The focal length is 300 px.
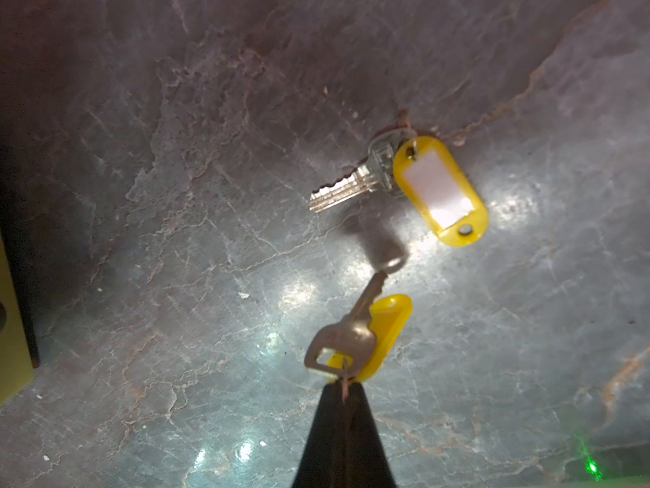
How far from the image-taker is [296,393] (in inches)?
7.66

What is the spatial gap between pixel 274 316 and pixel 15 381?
0.202 m

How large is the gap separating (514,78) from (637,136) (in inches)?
1.84

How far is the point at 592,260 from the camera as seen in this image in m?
0.117

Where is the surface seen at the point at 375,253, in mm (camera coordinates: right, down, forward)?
(24, 4, 138)

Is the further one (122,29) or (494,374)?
(494,374)

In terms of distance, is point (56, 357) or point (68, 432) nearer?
point (56, 357)

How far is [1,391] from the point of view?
0.217 meters

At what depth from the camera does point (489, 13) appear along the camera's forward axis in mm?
91

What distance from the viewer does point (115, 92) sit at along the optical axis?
0.132 m

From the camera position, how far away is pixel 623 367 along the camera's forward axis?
0.135 metres

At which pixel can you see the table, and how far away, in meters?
(611, 156), 0.099 meters

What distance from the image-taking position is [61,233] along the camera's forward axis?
0.177 meters

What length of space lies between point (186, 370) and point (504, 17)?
24.0cm

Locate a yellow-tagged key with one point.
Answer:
(348, 336)

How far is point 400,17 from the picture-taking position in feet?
0.317

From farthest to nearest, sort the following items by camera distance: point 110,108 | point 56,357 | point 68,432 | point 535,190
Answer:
point 68,432
point 56,357
point 110,108
point 535,190

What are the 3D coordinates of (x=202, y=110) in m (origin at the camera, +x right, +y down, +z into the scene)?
(-0.051, -0.052, 0.127)

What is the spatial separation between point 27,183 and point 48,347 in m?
0.127
